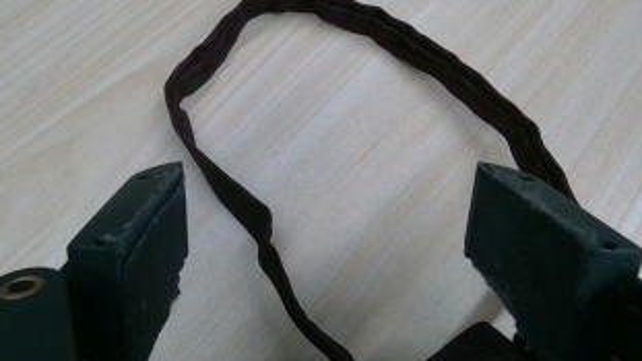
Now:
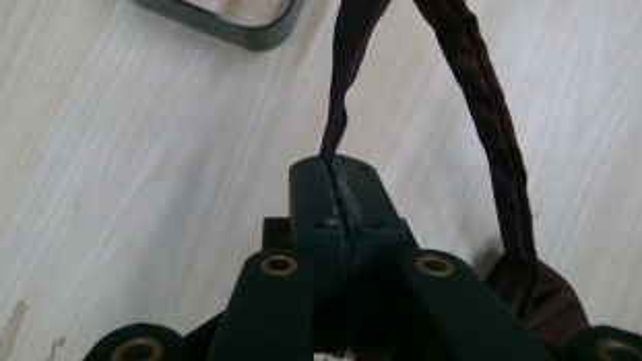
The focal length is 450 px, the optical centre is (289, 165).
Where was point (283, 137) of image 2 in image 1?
[302, 72]
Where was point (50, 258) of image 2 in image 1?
out of view
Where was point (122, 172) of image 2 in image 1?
[100, 66]
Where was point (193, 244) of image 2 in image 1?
[143, 163]
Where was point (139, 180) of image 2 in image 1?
[114, 78]
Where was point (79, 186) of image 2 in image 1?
[46, 69]
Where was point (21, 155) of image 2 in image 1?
[4, 26]
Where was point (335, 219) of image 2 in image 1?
on the gripper
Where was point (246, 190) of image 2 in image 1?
[235, 119]
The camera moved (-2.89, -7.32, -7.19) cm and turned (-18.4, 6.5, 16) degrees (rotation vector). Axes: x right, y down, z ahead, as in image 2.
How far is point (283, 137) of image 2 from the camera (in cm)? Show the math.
Same point in image 1: (302, 72)
Lens distortion: small
Without the rotation = (302, 72) rotated by (18.4, -6.5, -16) degrees = (197, -87)
Disparity in y = -87 - 137 = -224 px
Pixels from centre = -87 - 165 = -252 px
Depth = (focal length * move down - pixels from centre * move ahead) / disparity = (450 * (-7.32) - (-252) * (-7.19)) / (-224) = (-3294 - 1811.88) / (-224) = -5105.88 / (-224) = 22.8 cm
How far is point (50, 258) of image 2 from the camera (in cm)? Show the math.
Same point in image 1: out of view, so can't triangulate
Depth by eye ≈ 22.4 cm
